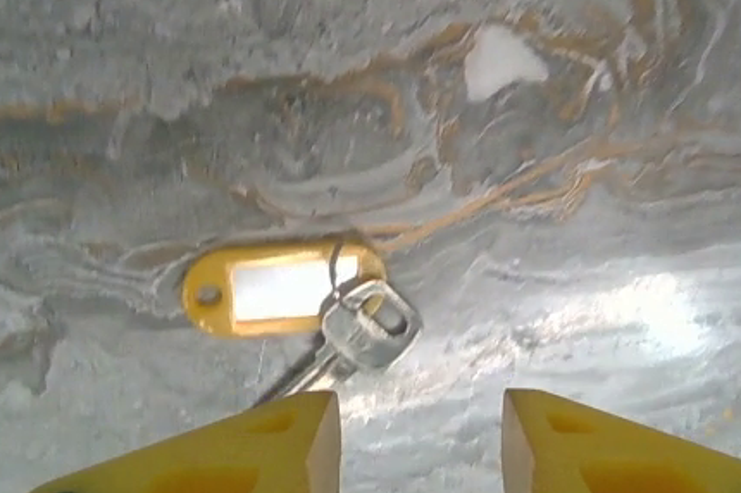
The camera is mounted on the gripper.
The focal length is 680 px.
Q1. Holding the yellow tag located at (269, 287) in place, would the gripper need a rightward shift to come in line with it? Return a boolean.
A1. false

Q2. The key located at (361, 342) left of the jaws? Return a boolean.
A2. true

